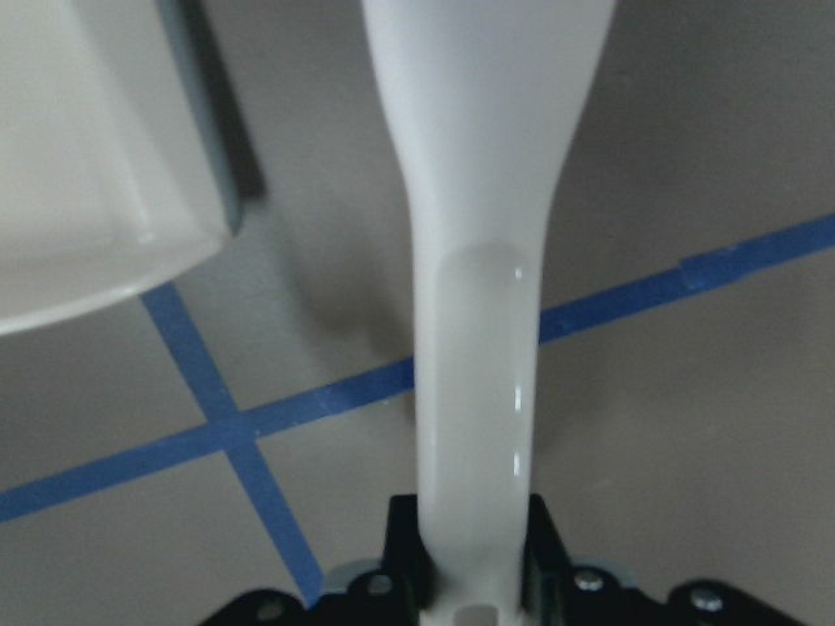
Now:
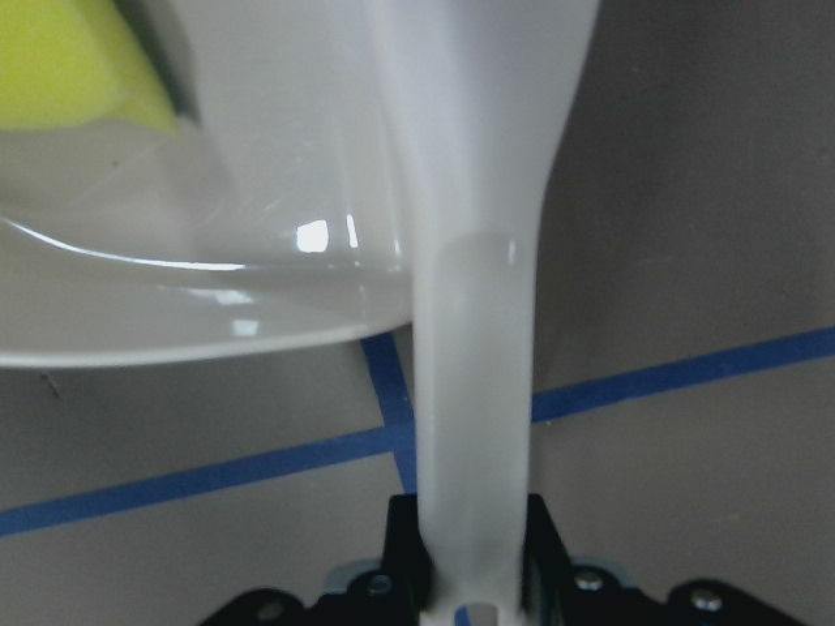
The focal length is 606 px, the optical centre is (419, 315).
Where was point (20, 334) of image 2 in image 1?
out of view
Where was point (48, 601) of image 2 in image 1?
out of view
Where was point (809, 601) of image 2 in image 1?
[781, 590]
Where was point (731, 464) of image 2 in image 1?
[680, 452]
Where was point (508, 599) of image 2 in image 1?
moved
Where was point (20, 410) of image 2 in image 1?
out of view
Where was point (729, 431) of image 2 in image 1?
[674, 416]
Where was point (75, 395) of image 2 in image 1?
out of view
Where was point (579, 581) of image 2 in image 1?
on the gripper
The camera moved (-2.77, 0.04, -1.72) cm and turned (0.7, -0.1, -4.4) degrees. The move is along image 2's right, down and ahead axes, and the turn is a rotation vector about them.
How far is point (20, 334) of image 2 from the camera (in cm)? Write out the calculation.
Same point in image 1: out of view, so can't triangulate
Depth by eye ≈ 17.3 cm
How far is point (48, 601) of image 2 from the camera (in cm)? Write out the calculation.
Same point in image 1: out of view, so can't triangulate
Depth by eye ≈ 21.8 cm
